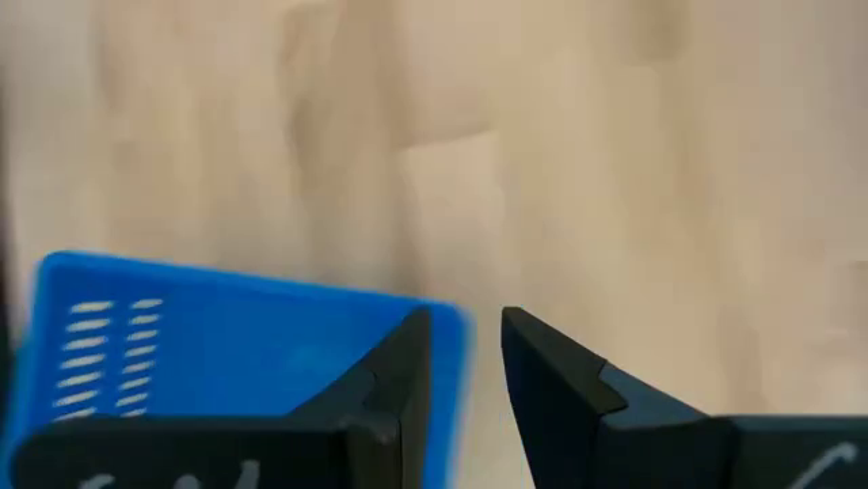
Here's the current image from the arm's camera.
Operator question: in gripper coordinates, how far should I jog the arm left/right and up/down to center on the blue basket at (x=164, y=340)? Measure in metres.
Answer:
left by 0.135 m, then down by 0.056 m
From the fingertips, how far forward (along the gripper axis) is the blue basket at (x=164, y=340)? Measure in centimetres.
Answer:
approximately 7.9 cm
